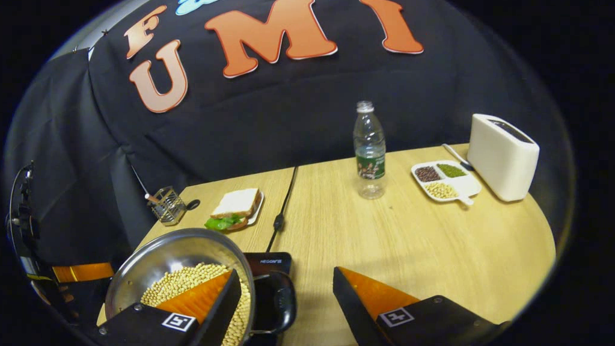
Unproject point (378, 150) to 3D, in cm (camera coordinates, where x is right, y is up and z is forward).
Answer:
(13.6, 5.1, 35.1)

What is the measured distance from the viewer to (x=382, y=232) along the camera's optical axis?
32.0 cm

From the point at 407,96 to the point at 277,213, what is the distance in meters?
0.553

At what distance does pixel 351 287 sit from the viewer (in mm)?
105

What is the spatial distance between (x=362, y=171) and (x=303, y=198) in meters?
0.162

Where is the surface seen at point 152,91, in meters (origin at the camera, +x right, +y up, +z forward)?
(-0.518, 0.346, 0.455)

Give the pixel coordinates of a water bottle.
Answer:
(370, 148)

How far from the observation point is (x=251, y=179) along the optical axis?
1.960 ft

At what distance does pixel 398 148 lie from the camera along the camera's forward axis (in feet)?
2.039

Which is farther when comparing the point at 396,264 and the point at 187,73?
the point at 187,73

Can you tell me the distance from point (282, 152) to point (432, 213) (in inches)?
18.88

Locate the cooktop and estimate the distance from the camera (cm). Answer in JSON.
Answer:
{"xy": [269, 262], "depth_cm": 24.6}

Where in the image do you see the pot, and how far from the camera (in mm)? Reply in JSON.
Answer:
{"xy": [166, 262], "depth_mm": 213}

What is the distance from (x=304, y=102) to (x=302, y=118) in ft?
0.181

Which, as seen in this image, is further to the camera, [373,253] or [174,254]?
[373,253]

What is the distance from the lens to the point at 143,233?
534mm

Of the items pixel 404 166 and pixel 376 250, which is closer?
pixel 376 250

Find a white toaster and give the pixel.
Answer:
[502,155]

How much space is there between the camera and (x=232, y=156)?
631mm

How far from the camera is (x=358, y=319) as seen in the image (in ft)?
0.256

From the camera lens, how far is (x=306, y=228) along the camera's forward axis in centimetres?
36.5
